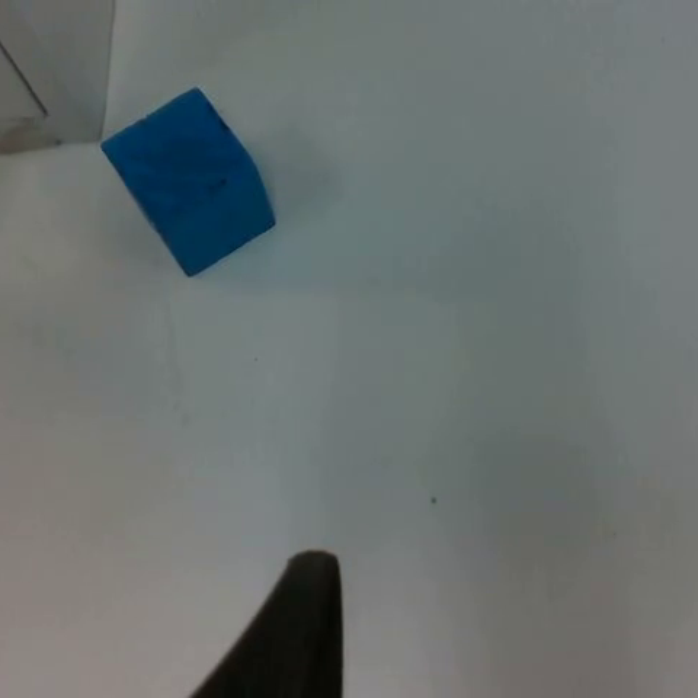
width of the blue block?
Answer:
approx. 2.0 in
Can you tell how far the blue block is from the camera?
Answer:
approx. 14.7 in
